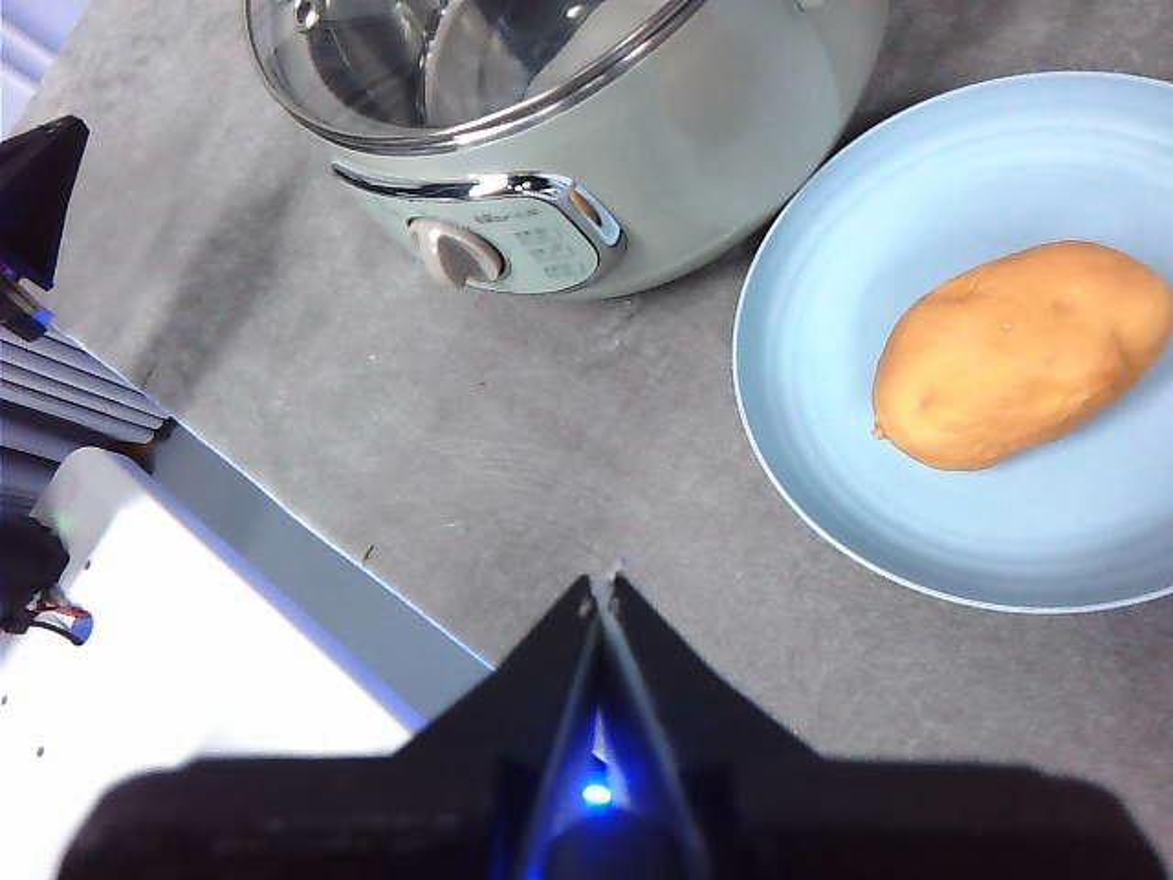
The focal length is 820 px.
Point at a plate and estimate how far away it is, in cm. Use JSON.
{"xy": [862, 477], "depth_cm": 31.7}
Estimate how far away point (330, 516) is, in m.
0.426
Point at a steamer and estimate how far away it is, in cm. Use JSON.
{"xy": [605, 129], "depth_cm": 26.8}
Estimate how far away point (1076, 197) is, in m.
0.314
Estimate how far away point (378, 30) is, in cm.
37.8
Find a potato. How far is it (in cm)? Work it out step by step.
Location: (1021, 354)
Edge pixels: (982, 264), (1055, 438)
Size in pixels = sqrt((1055 - 982)^2 + (438 - 264)^2) = 189 px
Physical size: about 6.1 cm
Distance = focal length * physical size / size in pixels = 820 * 6.1 / 189 = 26.5 cm
